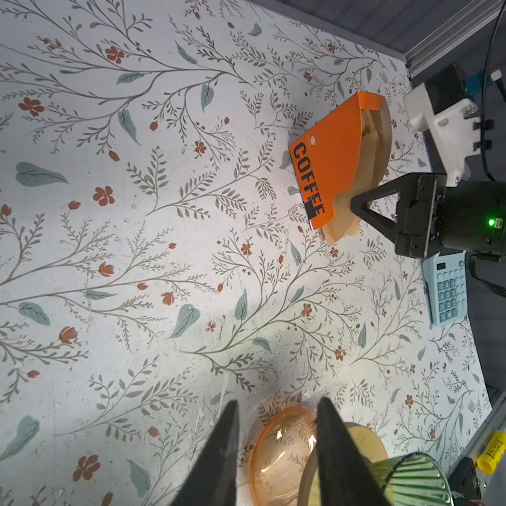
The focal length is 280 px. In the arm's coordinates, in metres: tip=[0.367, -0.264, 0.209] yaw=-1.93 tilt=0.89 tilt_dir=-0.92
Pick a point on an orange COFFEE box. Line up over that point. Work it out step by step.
Orange COFFEE box: at (329, 171)
Where the gripper would land: (152, 365)
Error right in the image ≈ 0.162 m
Error up in the image ≈ 0.197 m
Image right, in the arm's axes = (cos(yaw), sin(yaw)) = (cos(-1.93), sin(-1.93)) = (-0.352, -0.936)
Image up, in the arm's axes = (-sin(yaw), cos(yaw)) = (0.936, -0.352)
Move = error right * image right + error up * image up = 0.162 * (-0.352, -0.936) + 0.197 * (0.936, -0.352) = (0.127, -0.221) m
Target = tip + move = (0.367, -0.264) + (0.127, -0.221) = (0.494, -0.485) m
Distance to move = sqrt(0.127^2 + (-0.221)^2) = 0.255 m
Lined up before moving (within 0.02 m)? 0.255 >= 0.02, so no
